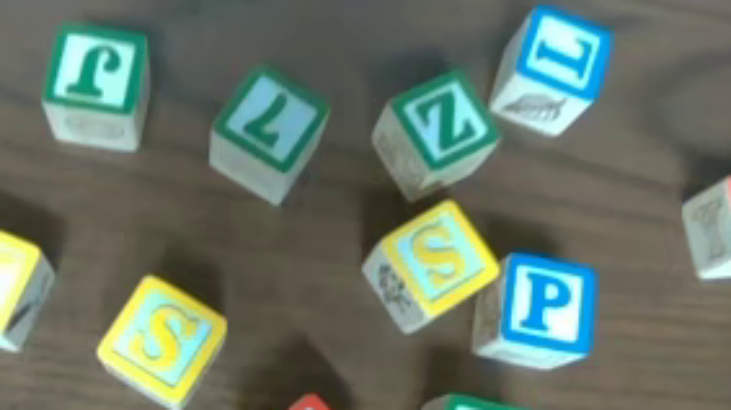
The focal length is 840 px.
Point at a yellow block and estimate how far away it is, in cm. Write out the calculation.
Location: (161, 346)
Edges: (134, 387), (189, 296)
Size in the image = √((189 − 134)² + (387 − 296)²) = 106 px
Real size ≈ 3.2 cm
Distance = focal length × real size ÷ size in the image = 840 × 3.2 ÷ 106 = 25.4 cm
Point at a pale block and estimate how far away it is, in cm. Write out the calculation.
Location: (556, 58)
Edges: (532, 127), (571, 17)
Size in the image = √((571 − 532)² + (127 − 17)²) = 117 px
Real size ≈ 4.1 cm
Distance = focal length × real size ÷ size in the image = 840 × 4.1 ÷ 117 = 29.4 cm
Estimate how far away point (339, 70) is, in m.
0.318
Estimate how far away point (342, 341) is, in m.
0.291
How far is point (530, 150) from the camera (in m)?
0.320
